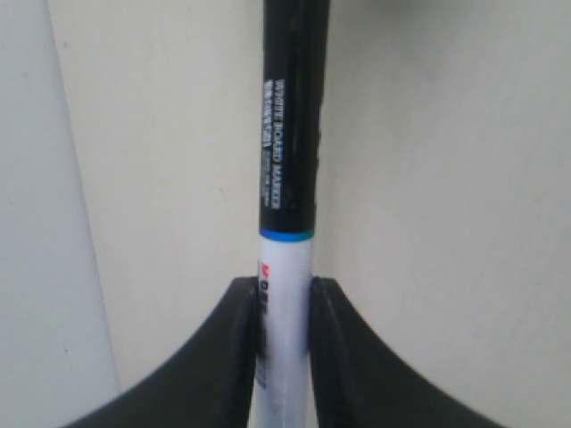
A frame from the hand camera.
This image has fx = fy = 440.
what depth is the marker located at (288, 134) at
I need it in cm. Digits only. 9.7
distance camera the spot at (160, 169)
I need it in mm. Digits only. 222
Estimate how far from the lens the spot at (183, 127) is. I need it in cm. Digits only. 19.6
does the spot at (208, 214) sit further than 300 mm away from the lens Nope.
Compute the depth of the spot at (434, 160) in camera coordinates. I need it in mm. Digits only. 121
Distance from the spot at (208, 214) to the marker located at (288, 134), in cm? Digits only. 11.8
